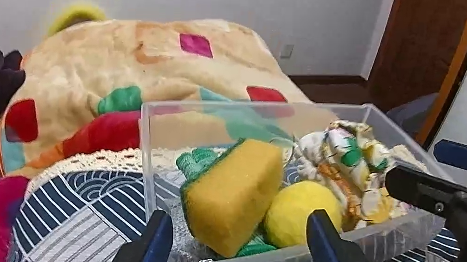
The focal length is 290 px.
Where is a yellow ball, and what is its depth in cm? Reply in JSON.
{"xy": [300, 212], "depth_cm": 16.1}
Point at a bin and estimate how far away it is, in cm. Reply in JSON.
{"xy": [402, 133], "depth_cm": 27.0}
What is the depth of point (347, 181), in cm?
18.6
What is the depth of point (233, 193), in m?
0.136
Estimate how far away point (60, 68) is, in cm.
53.1
